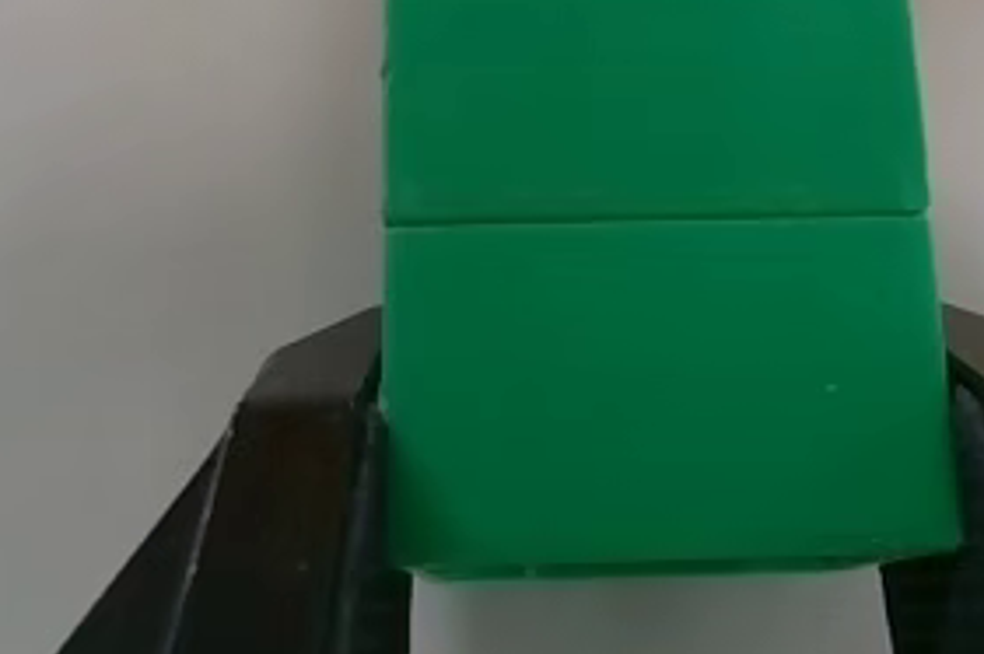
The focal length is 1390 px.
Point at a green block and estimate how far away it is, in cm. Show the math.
Location: (611, 393)
Edges: (383, 404), (943, 388)
Size in pixels = √((943 - 383)² + (404 - 388)²) = 560 px
True size ≈ 3.1 cm
Depth = focal length · true size / size in pixels = 1390 · 3.1 / 560 = 7.7 cm
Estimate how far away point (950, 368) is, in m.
0.08
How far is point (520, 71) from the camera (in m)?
0.08
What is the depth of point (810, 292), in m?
0.08
